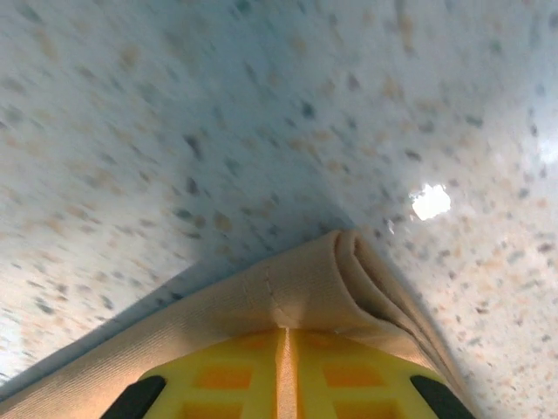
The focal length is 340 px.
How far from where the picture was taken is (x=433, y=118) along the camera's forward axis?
0.200 ft

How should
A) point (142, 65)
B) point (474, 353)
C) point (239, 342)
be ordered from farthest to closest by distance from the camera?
point (474, 353)
point (239, 342)
point (142, 65)

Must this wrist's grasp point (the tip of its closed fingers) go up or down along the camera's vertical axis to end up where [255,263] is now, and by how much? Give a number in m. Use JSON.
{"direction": "up", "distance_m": 0.023}

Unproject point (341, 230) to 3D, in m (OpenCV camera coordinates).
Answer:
(0.013, 0.004, 0.074)

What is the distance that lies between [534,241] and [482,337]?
34mm

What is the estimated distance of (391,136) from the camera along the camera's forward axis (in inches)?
2.47

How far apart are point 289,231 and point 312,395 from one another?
32mm

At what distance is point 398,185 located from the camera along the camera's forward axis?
68 mm

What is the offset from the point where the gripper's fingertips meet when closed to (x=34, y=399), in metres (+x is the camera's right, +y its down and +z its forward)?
(-0.073, 0.019, 0.005)

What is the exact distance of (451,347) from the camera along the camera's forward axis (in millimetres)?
97

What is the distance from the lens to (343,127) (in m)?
0.062

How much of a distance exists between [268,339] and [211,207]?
34 mm

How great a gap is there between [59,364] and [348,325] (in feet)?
0.273

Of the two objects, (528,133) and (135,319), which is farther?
(135,319)

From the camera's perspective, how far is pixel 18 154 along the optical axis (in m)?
0.063

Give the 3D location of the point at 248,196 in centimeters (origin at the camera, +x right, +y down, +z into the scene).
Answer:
(-0.6, -0.3, 6.9)

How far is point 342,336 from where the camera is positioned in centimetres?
8.1

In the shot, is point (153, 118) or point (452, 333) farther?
point (452, 333)

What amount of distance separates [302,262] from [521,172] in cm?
4.8

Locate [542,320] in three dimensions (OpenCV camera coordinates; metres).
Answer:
(0.072, 0.029, 0.092)

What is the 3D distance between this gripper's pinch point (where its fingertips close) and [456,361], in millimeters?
53

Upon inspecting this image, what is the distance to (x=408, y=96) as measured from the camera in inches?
2.32

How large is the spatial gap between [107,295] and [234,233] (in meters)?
0.037

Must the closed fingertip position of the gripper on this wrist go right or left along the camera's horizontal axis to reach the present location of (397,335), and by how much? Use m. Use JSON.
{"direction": "right", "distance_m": 0.027}

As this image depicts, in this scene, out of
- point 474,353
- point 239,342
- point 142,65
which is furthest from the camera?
point 474,353

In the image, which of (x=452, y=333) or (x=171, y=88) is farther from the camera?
(x=452, y=333)

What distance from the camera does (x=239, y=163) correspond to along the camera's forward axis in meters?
0.065
